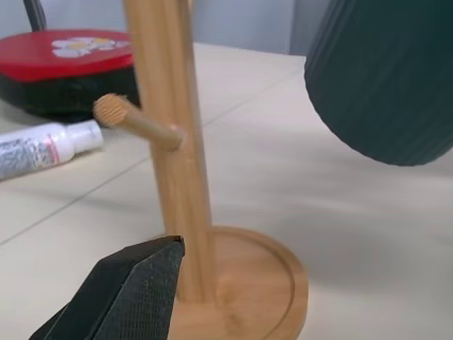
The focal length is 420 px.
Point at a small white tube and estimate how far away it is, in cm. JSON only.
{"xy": [18, 154], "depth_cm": 35.6}
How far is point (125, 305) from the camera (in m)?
0.069
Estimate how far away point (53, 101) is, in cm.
43.4
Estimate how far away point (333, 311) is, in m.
0.245
